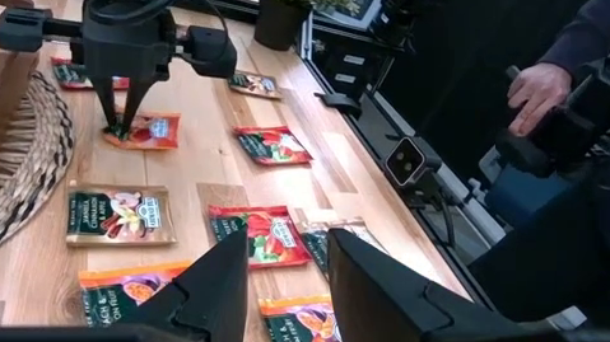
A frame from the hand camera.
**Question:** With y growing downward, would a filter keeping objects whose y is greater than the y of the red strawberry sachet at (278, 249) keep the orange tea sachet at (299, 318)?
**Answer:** yes

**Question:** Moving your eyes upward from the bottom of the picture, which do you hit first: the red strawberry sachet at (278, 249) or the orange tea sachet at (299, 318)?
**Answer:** the orange tea sachet

